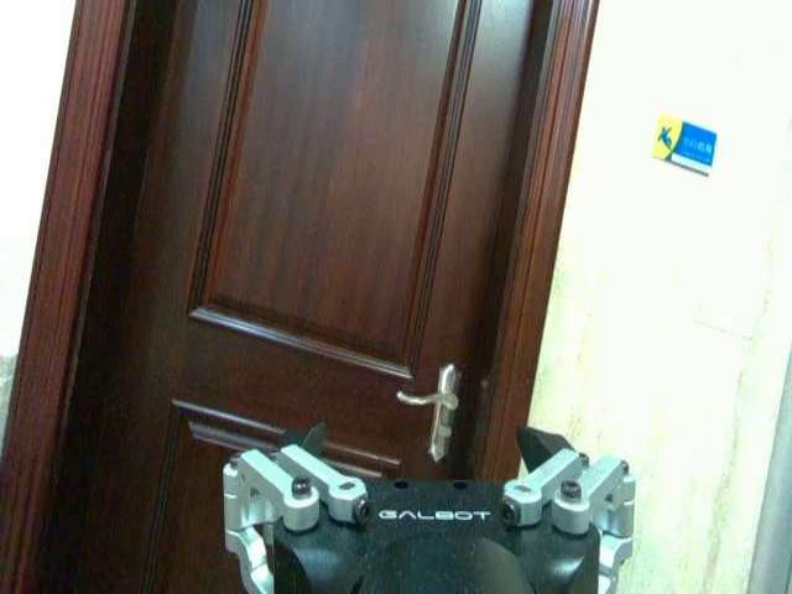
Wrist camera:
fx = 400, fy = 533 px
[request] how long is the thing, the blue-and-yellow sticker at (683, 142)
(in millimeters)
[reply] close to 110 mm
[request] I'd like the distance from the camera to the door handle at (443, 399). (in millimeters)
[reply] The door handle at (443, 399) sits about 744 mm away.
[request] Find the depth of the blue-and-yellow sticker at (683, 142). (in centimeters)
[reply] The blue-and-yellow sticker at (683, 142) sits about 72.0 cm away.
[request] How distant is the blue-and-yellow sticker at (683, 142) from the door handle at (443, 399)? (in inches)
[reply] I'd say 21.8 in.
